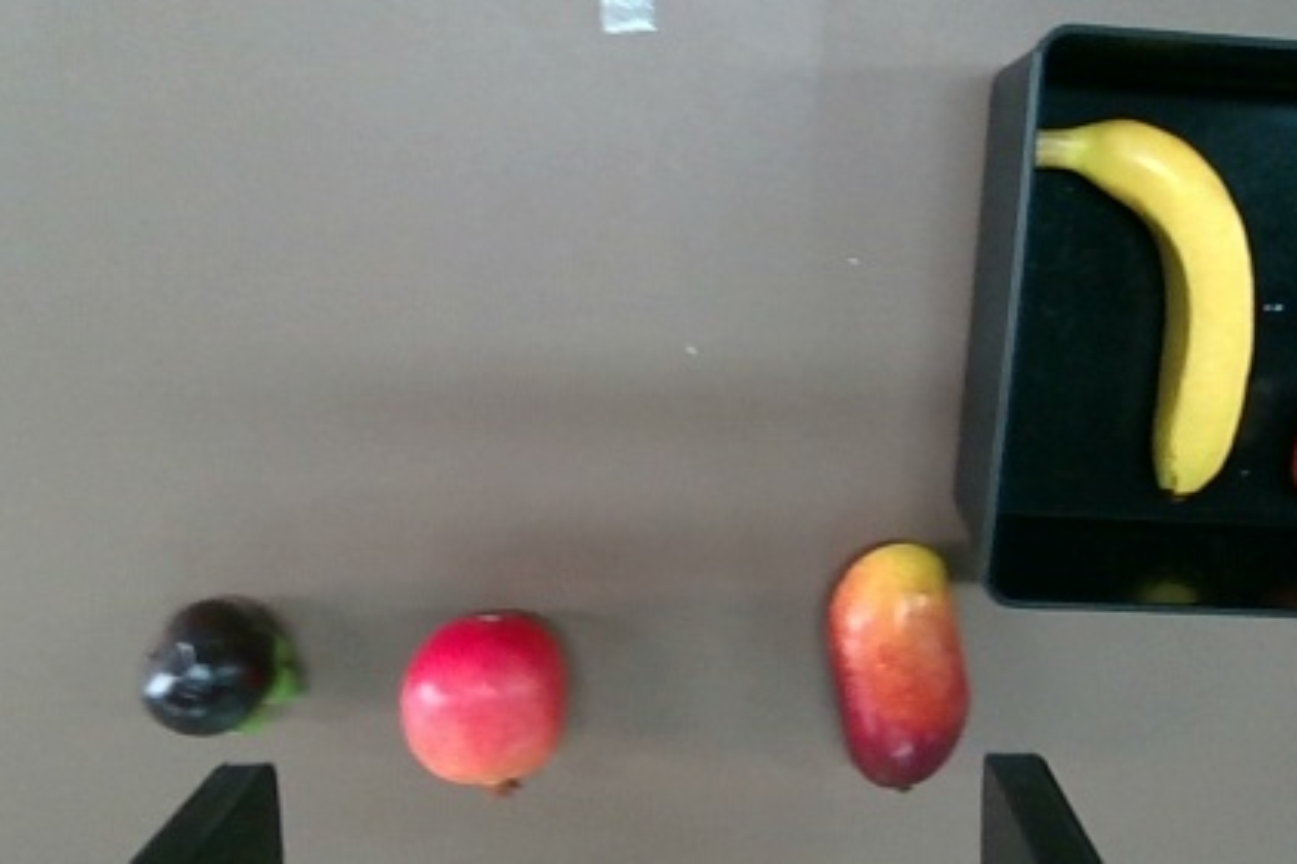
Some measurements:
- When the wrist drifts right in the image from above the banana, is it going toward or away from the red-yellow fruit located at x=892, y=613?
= away from
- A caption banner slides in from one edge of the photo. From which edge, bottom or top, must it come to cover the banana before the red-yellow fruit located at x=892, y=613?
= top
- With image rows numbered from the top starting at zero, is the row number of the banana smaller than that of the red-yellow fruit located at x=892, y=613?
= yes
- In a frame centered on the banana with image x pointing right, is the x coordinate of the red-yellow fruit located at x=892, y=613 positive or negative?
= negative
